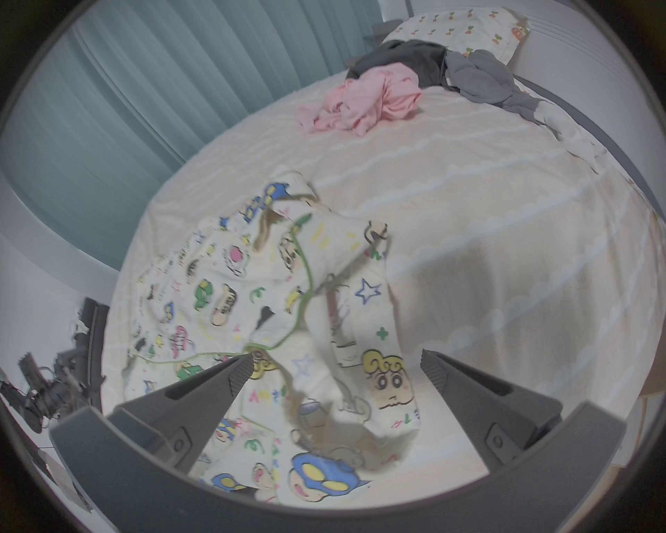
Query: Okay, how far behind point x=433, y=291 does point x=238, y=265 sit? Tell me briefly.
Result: About 8.6 cm.
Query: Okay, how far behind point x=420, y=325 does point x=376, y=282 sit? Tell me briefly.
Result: About 2.6 cm.
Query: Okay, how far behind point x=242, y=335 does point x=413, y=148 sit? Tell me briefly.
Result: About 3.5 cm.
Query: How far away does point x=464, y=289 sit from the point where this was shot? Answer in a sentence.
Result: It's roughly 12.7 cm from the lens.
